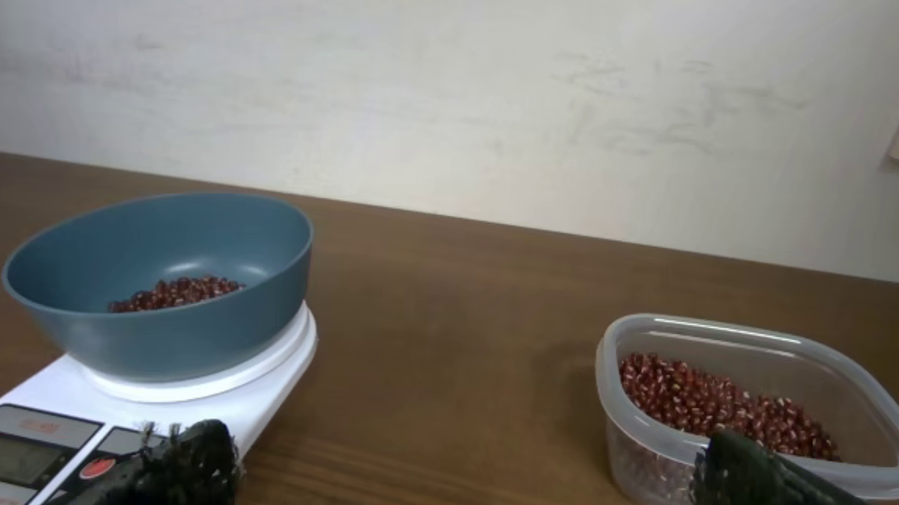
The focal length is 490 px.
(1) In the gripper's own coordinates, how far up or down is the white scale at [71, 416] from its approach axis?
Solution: 124 mm down.
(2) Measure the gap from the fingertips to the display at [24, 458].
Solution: About 299 mm.
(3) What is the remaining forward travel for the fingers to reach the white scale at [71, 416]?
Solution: About 149 mm.
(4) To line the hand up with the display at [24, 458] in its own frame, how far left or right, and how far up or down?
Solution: 241 mm left and 129 mm down.
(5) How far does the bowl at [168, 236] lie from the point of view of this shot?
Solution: About 374 mm.
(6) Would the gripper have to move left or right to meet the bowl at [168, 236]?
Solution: Left.
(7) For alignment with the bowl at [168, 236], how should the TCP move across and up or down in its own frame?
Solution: 235 mm left and 60 mm down.
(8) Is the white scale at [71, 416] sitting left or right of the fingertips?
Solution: Left.
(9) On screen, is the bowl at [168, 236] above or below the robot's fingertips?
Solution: Above.
